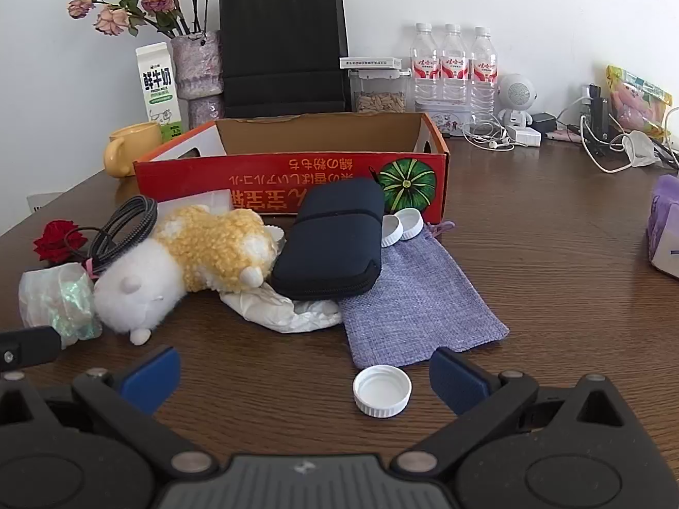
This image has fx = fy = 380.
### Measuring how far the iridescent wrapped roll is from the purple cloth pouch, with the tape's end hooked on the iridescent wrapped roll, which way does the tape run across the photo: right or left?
Right.

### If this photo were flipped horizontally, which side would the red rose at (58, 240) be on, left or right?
Right.

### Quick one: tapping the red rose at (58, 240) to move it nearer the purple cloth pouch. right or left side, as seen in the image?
Left.

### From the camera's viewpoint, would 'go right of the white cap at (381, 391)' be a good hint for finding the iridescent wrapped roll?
No.

